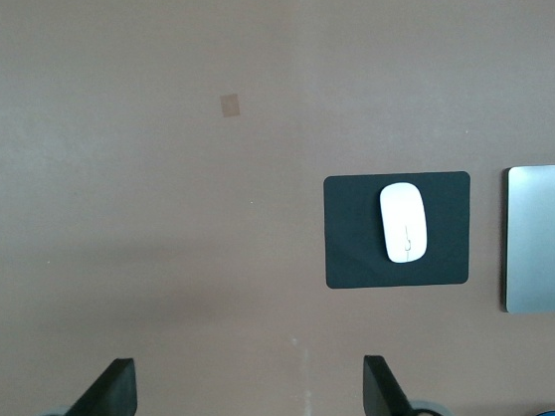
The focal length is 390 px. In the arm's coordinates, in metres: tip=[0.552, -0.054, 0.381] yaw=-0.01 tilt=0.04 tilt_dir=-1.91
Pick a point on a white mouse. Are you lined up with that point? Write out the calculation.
White mouse: at (402, 201)
Where the gripper would land: (272, 227)
Gap right in the image: about 0.180 m
Gap up in the image: about 0.037 m
Image right, in the arm's axes = (cos(yaw), sin(yaw)) = (cos(-0.01), sin(-0.01)) = (1.000, -0.010)
Image up, in the arm's axes = (-sin(yaw), cos(yaw)) = (0.010, 1.000)
Move = gap right * image right + gap up * image up = 0.180 * (1.000, -0.010) + 0.037 * (0.010, 1.000) = (0.180, 0.035) m
New position = tip + move = (0.552, -0.054) + (0.180, 0.035) = (0.732, -0.019) m
Distance to move = sqrt(0.180^2 + 0.035^2) = 0.183 m
Lined up (within 0.02 m)? 0.183 >= 0.02, so no
